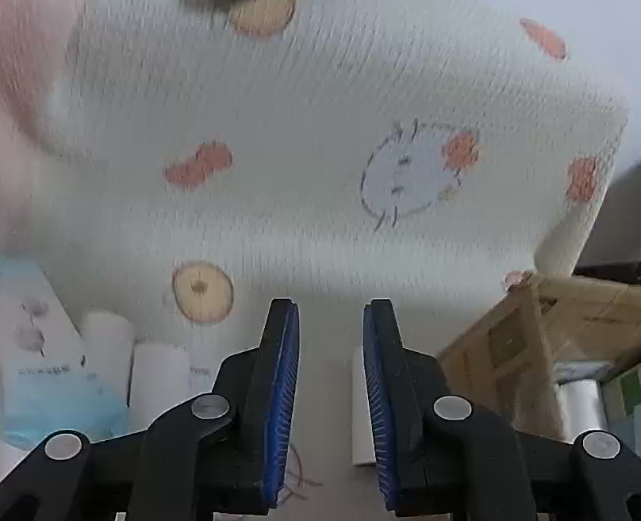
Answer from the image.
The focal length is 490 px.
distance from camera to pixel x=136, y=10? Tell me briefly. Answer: Somewhere near 23.5 cm.
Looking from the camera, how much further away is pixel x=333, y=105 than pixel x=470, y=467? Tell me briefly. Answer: Approximately 25.2 cm.
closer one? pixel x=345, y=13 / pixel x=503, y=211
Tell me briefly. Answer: pixel x=345, y=13
